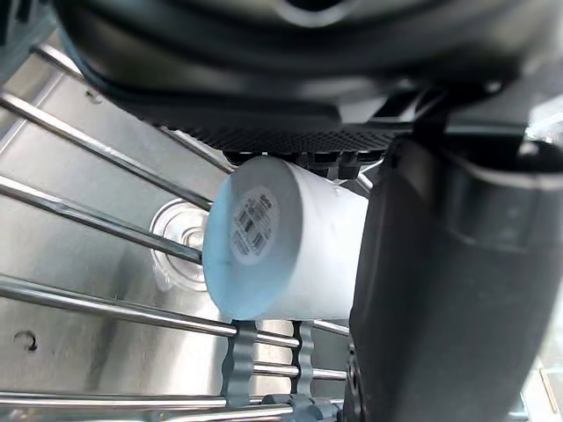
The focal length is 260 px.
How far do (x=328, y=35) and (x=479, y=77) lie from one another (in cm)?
2.6

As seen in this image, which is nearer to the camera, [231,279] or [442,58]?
[442,58]

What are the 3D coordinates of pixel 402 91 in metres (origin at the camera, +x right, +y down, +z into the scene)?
(0.019, -0.023, 0.046)

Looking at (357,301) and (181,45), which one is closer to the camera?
(181,45)

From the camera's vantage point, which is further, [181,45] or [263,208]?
[263,208]

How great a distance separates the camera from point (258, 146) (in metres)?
0.08

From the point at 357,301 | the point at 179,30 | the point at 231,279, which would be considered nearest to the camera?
the point at 179,30

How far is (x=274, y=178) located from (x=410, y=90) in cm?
5.4

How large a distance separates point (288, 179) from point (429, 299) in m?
0.06

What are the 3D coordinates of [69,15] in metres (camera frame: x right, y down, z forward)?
(-0.033, -0.031, 0.038)

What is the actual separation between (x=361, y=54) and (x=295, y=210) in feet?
0.13

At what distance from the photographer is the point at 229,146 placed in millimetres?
79

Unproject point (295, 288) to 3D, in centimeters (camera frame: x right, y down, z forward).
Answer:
(0.0, 1.8, 7.4)

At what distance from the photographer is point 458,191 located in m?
0.04

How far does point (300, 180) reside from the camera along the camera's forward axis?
88mm

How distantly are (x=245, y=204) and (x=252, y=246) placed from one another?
20 millimetres

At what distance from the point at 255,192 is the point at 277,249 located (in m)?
0.03

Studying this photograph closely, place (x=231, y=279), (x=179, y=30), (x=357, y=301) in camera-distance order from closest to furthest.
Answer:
(x=179, y=30)
(x=357, y=301)
(x=231, y=279)

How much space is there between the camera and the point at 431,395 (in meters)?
0.06

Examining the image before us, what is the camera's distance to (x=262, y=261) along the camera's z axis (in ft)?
0.26

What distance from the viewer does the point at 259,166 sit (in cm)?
9.7

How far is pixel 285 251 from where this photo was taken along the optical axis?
71mm

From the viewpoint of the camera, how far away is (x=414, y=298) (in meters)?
0.05
